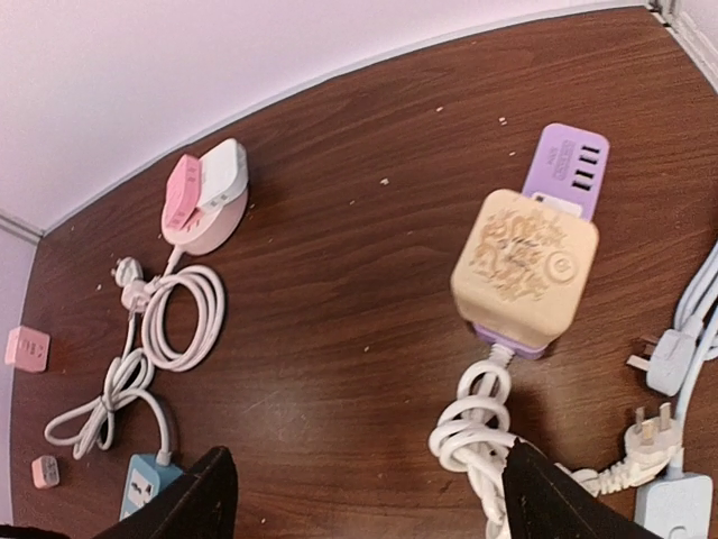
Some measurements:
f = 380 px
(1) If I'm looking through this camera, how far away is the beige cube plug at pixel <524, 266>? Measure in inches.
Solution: 6
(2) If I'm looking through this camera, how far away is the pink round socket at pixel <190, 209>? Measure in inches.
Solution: 13
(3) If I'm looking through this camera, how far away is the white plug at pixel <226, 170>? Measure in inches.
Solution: 13
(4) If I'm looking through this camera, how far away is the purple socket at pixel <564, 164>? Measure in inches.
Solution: 9
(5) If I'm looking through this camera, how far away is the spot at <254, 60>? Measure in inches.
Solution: 15
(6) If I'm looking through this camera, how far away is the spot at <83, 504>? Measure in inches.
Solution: 13
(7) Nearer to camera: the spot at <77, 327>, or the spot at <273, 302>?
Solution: spot at <273, 302>
